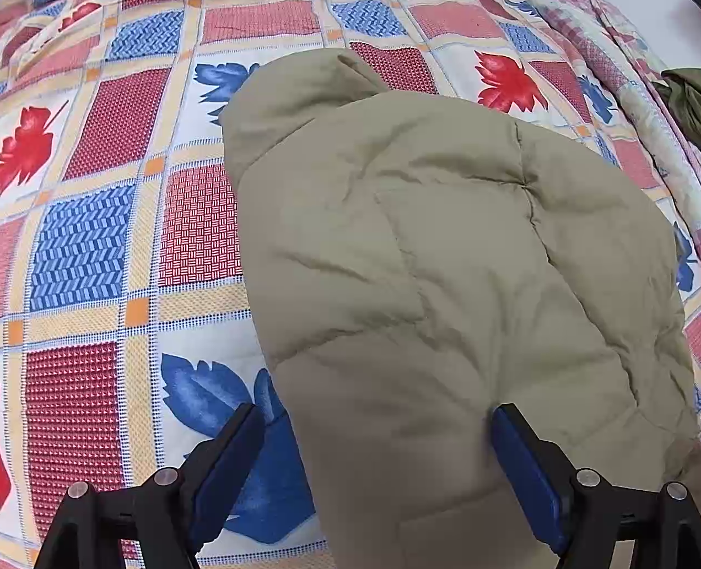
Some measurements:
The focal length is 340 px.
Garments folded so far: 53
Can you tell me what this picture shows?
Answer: A padded khaki fabric item, which looks like a garment, lies on a colourful patchwork-print cloth with red and blue leaves, with two dark gripper fingers at the bottom of the view.
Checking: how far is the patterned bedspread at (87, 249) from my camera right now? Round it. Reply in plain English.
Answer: I'd say 8 inches.
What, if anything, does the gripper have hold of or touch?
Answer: It doesn't appear to be holding anything.
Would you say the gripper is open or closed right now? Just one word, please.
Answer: Open
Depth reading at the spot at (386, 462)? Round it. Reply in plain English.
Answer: Around 4 inches.
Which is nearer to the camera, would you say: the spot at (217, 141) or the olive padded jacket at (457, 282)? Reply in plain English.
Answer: That's the olive padded jacket at (457, 282).
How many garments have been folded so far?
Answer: So far, 53 garments have been folded.
